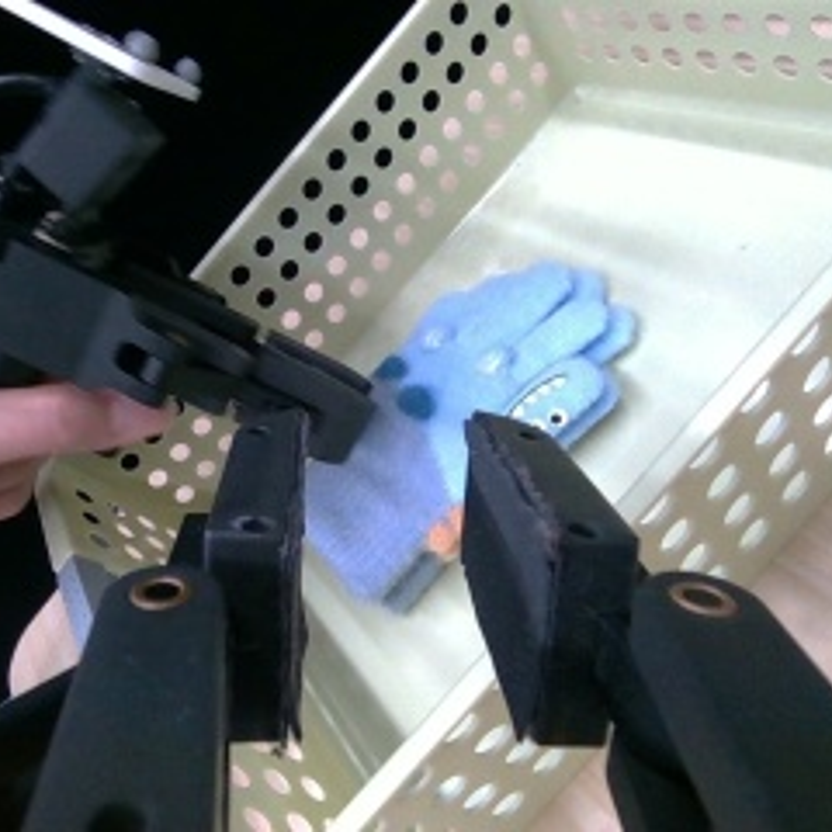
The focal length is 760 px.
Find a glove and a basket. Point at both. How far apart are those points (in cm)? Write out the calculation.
Glove: pixel (514, 341), depth ≈ 26.4 cm
Basket: pixel (774, 154), depth ≈ 25.4 cm
Difference in the image plane ≈ 10.6 cm
Depth difference = 26.4 − 25.4 = 1.0 cm
Straight-line distance = √(difference in the image plane² + depth difference²) = √(10.6² + 1.0²) = 10.6 cm
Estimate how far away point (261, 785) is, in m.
0.202
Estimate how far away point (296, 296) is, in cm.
31.8
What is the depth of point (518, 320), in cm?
26.8
